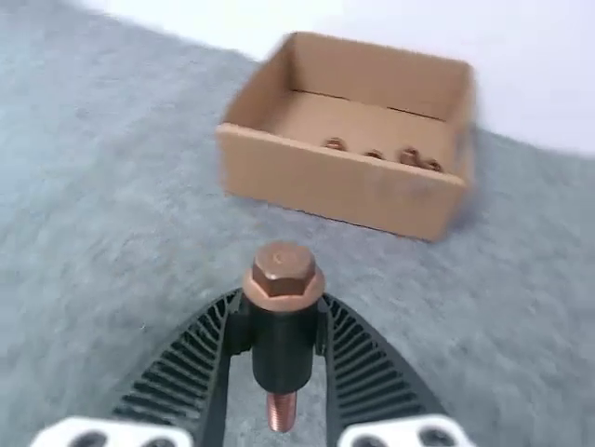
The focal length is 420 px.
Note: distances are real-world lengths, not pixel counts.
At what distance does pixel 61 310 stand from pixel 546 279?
354 mm

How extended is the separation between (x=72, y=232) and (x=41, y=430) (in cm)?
14.8

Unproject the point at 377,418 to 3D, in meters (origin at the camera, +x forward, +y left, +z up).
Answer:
(0.082, -0.014, -0.038)

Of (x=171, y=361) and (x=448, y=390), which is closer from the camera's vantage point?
(x=171, y=361)

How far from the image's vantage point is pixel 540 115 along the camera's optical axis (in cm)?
43.4

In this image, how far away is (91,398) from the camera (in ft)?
0.816

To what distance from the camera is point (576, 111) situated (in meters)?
0.415

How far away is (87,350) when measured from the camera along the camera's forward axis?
0.268m

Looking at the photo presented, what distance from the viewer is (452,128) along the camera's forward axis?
0.441m

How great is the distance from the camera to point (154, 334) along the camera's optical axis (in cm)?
27.7

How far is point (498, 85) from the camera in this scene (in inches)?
17.03

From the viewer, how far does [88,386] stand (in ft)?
0.830

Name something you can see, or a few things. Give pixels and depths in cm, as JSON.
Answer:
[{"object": "black sleeve", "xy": [282, 358], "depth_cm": 12.7}, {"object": "bolt", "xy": [284, 276], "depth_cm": 11.2}]

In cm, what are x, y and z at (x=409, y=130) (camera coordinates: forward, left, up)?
(44.3, -10.9, 9.8)

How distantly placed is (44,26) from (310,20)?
35.9 cm

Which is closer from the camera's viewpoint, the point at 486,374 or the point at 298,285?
the point at 298,285

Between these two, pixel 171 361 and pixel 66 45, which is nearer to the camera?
pixel 171 361

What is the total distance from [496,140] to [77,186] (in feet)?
1.350
